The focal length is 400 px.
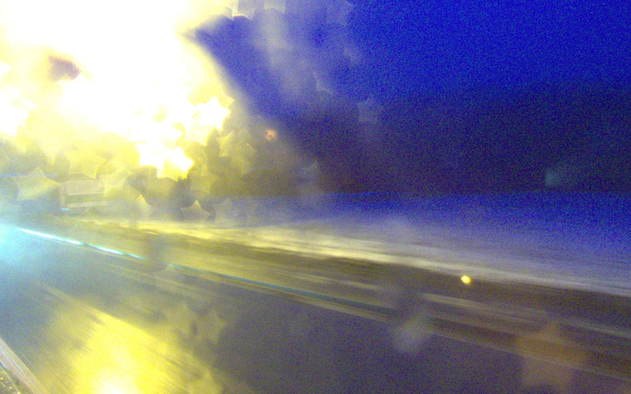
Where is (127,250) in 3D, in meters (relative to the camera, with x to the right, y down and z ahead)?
(-4.80, 1.33, 10.50)

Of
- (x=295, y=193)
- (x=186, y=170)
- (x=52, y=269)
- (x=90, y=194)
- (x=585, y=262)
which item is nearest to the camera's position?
(x=585, y=262)

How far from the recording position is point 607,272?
6553 mm

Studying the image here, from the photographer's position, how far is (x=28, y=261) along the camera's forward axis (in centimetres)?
971

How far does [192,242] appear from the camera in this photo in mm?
10638

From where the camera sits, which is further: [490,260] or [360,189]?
[360,189]

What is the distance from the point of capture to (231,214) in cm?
2461

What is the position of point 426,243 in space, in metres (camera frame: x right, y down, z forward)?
(3.00, 1.23, 10.74)

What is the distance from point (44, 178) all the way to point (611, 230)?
87941 millimetres

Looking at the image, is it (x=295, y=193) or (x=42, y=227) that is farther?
(x=295, y=193)

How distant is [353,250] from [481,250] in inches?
126

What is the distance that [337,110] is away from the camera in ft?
6.96

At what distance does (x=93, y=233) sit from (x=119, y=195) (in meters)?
47.7

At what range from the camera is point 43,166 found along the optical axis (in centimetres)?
7780

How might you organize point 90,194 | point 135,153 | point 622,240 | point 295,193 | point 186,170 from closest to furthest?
point 622,240 → point 135,153 → point 90,194 → point 295,193 → point 186,170

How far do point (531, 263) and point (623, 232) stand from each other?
6.95 m

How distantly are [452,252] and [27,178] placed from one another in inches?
3378

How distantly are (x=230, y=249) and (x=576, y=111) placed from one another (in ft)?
289

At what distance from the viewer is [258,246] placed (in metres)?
9.20

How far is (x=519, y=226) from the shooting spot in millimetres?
13751

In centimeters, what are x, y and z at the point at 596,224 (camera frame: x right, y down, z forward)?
(980, 93, 1357)

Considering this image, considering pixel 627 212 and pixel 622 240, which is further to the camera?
pixel 627 212

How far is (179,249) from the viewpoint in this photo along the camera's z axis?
10.3m
